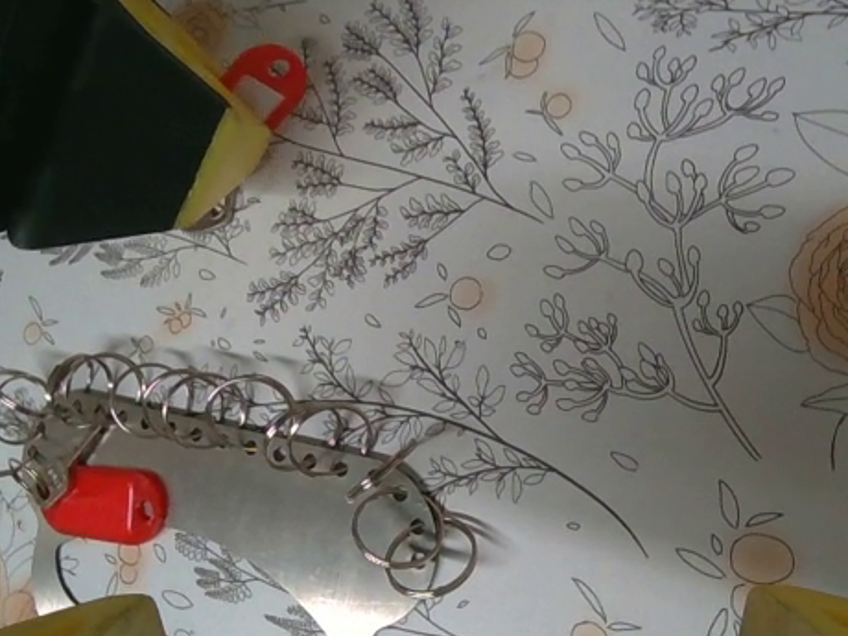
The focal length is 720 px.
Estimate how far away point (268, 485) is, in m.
0.202
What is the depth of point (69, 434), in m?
0.233
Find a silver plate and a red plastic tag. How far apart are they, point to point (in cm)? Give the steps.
Silver plate: at (284, 520), depth ≈ 19.9 cm
Red plastic tag: at (117, 506), depth ≈ 21.6 cm
Gap across the image ≈ 5.5 cm
Depth gap = 21.6 − 19.9 = 1.7 cm
Straight-line distance = √(gap across the image² + depth gap²) = √(5.5² + 1.7²) = 5.8 cm
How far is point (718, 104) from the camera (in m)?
0.174
